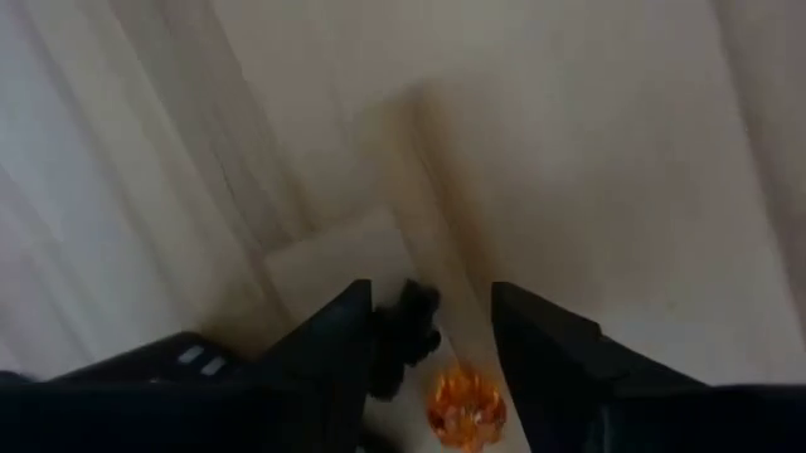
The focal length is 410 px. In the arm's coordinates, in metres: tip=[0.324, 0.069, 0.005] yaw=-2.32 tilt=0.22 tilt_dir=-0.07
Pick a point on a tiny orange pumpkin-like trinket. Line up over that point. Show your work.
Tiny orange pumpkin-like trinket: at (466, 403)
Spot straight below the gripper: (445, 288)
Error right in the image ≈ 0.007 m
Error up in the image ≈ -0.031 m
Image right, in the arm's axes = (cos(yaw), sin(yaw)) = (cos(-2.32), sin(-2.32)) = (-0.681, -0.732)
Image up, in the arm's axes = (-sin(yaw), cos(yaw)) = (0.732, -0.681)
Move = error right × image right + error up × image up = 0.007 × (-0.681, -0.732) + (-0.031) × (0.732, -0.681) = (-0.027, 0.016) m
Goal = tip + move = (0.324, 0.069) + (-0.027, 0.016) = (0.297, 0.085) m
Length of the move = √((-0.027)² + 0.016²) = 0.031 m
Lined up before moving (within 0.02 m)? 0.031 ≥ 0.02, so no
